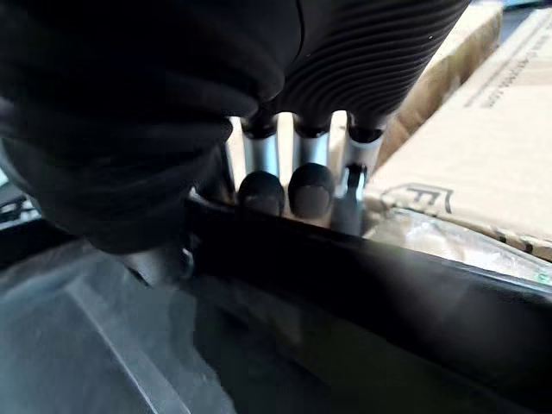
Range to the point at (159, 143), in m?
about 0.050 m

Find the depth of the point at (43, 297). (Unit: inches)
about 6.7 in

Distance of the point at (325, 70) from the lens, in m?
about 0.067 m

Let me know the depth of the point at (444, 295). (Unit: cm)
about 6.3 cm

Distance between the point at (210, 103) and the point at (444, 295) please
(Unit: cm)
about 6.9 cm

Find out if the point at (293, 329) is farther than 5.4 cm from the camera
yes

